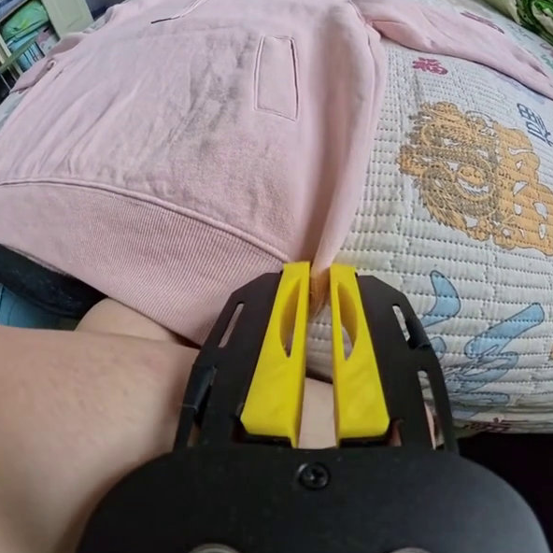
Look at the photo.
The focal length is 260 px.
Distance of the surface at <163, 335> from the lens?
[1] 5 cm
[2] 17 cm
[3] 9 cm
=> 2
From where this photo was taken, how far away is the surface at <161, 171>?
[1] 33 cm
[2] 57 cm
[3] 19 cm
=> 3
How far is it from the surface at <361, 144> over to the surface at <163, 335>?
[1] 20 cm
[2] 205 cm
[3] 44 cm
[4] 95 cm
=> 1
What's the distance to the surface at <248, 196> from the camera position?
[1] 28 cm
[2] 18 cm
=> 2
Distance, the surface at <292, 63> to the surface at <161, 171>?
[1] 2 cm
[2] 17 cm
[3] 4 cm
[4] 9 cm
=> 2
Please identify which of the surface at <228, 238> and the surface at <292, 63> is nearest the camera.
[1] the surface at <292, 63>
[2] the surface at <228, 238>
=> 2
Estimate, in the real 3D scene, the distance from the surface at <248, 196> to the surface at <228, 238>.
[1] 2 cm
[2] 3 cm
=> 2
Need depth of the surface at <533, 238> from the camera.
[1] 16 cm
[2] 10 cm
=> 1
